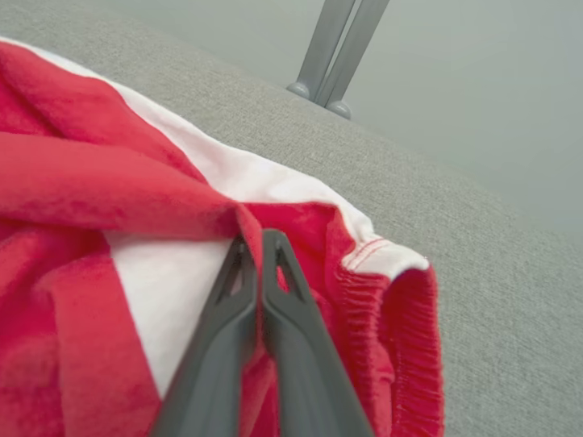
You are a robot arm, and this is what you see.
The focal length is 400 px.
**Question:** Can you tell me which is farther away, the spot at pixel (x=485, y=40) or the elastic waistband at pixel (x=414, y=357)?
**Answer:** The spot at pixel (x=485, y=40)

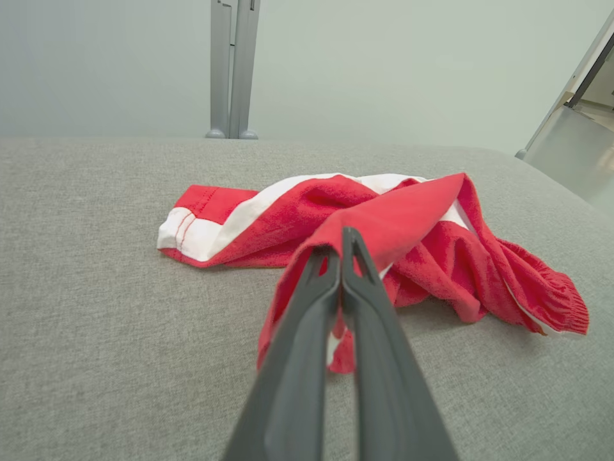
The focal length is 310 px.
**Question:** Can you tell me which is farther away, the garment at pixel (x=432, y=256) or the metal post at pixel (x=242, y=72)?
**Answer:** The metal post

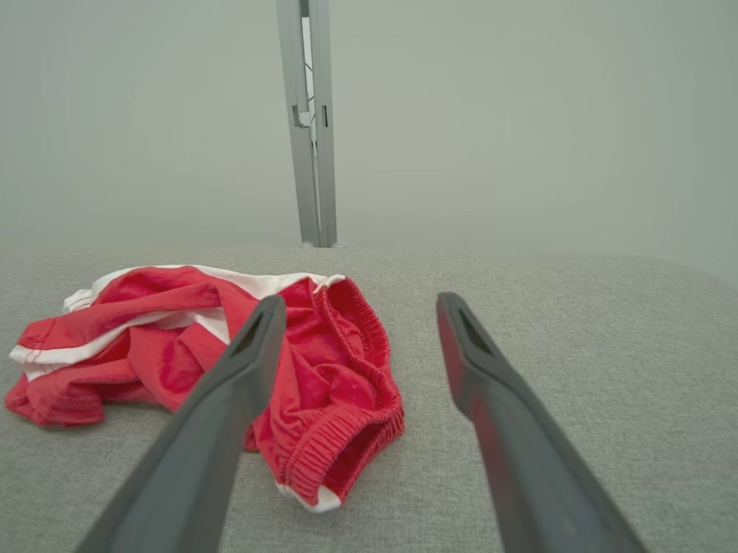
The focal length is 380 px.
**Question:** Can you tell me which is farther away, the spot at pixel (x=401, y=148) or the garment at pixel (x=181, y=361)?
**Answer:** The spot at pixel (x=401, y=148)

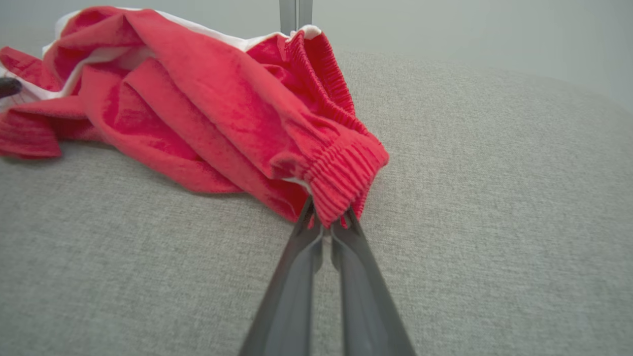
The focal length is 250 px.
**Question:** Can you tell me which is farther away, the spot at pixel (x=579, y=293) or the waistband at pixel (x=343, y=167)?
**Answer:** The spot at pixel (x=579, y=293)

